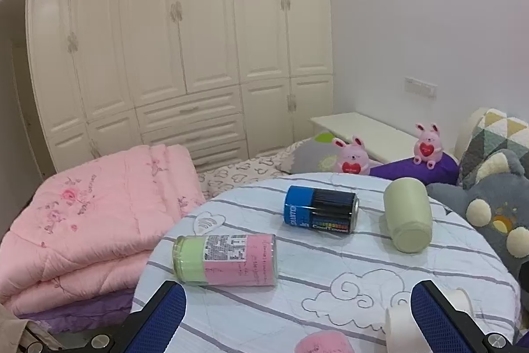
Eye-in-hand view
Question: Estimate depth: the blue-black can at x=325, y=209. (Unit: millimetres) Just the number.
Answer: 404

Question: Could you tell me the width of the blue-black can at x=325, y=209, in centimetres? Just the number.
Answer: 6.2

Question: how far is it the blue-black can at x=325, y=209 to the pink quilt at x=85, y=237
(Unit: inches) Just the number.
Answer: 30.2

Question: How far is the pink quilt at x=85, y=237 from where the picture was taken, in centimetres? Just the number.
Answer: 67.0

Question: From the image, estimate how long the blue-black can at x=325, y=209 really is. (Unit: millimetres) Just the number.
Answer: 111

